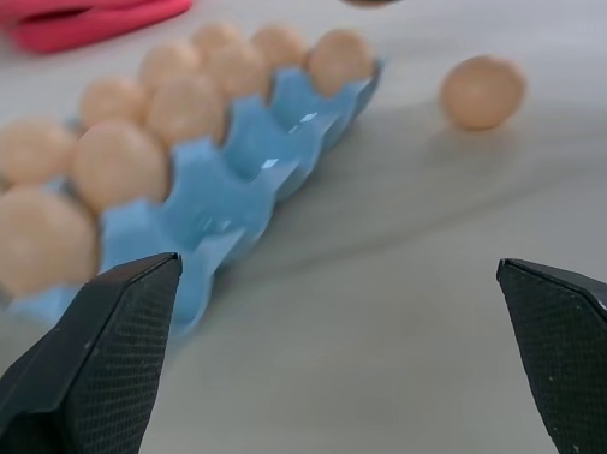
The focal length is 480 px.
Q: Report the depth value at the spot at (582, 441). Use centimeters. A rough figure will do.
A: 7 cm
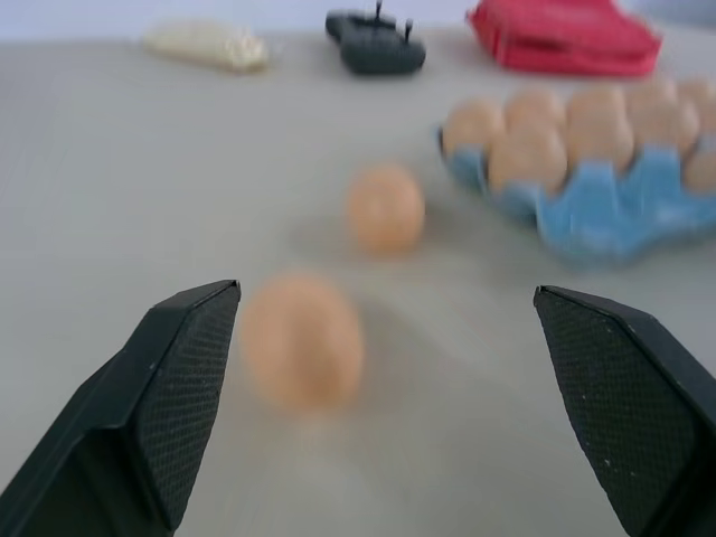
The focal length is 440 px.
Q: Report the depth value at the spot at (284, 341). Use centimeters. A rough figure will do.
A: 15 cm
